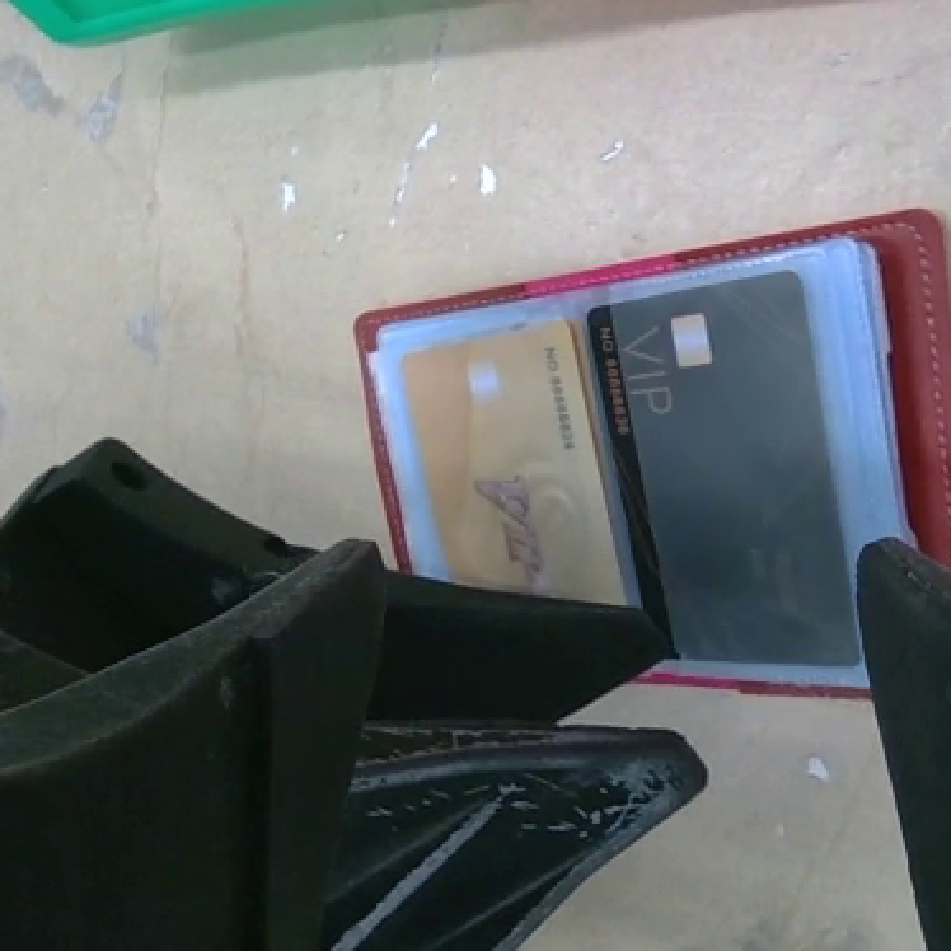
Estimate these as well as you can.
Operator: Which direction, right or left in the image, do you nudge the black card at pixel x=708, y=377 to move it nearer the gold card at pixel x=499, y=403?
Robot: left
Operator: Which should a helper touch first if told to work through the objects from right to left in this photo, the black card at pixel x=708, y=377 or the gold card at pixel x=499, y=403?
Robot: the black card
